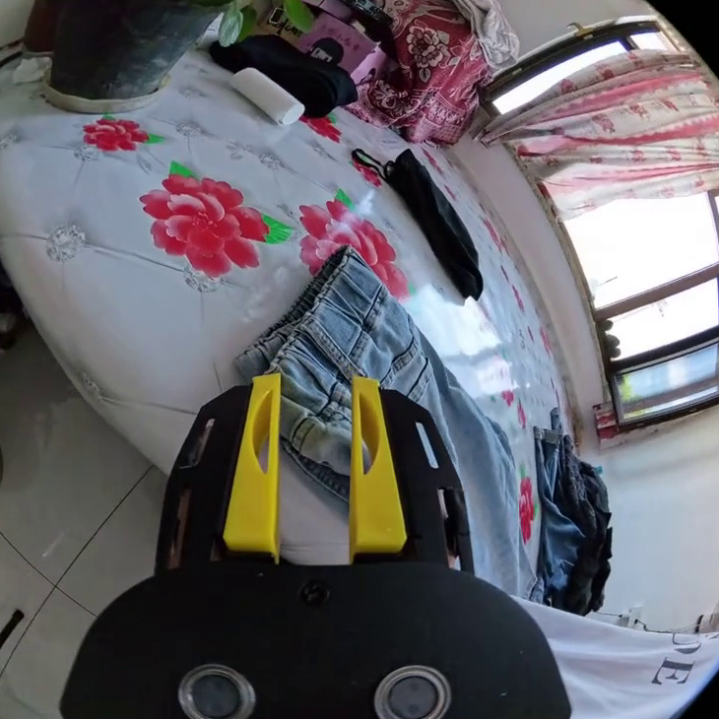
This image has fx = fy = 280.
What's the camera depth reading for the point at (443, 480) (meters)? A rough figure will do. Reply in plain English.
It's roughly 0.08 metres from the lens.
For this photo, is the point at (240, 363) or the point at (440, 152) closer to the camera? Reply in plain English.
The point at (240, 363) is closer to the camera.
I want to know how far the point at (274, 248) is from the camera. I need it in meters. A rough figure will do. Reply in plain English.
I'd estimate 0.24 metres.
What is the distance between the point at (274, 248) and the point at (224, 348), measured point to point (meters)? A rough figure will do. Reply in plain English.
0.12 metres
From where this photo was taken, how far away is the point at (224, 348) (meters)? A rough figure will do. Reply in plain English.
I'd say 0.18 metres.
distance camera the point at (482, 365)
I need it in meters. A rough figure will do. Reply in plain English.
Around 0.55 metres.
